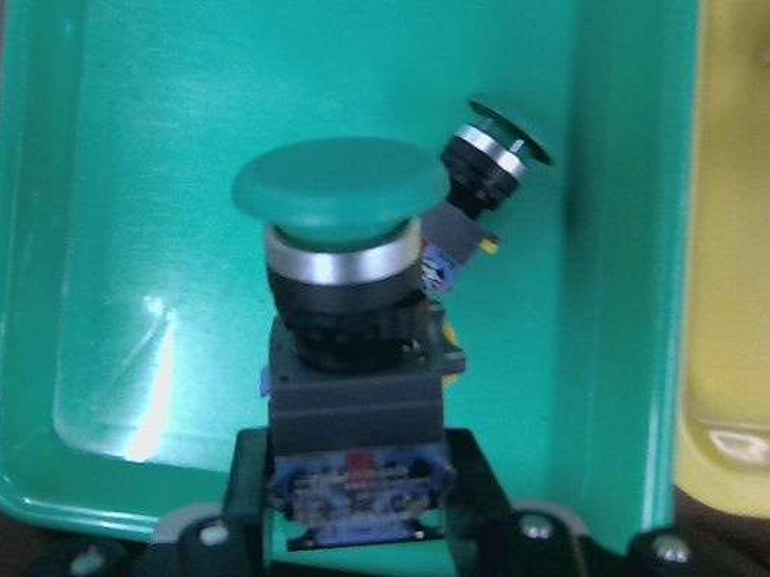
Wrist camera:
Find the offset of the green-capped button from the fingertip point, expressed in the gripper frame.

0.2 inches to the left, 2.6 inches up and 1.2 inches back

